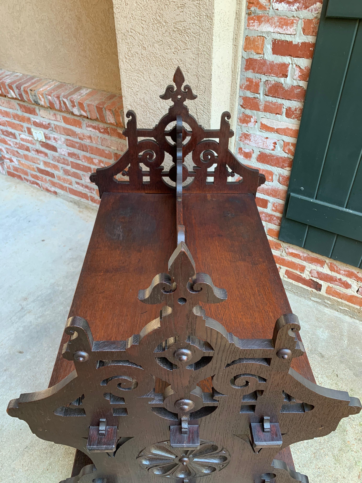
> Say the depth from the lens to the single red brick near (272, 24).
1.83 metres
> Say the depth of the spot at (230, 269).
1.57 metres
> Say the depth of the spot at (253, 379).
1.14 metres
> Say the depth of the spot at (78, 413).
1.21 metres
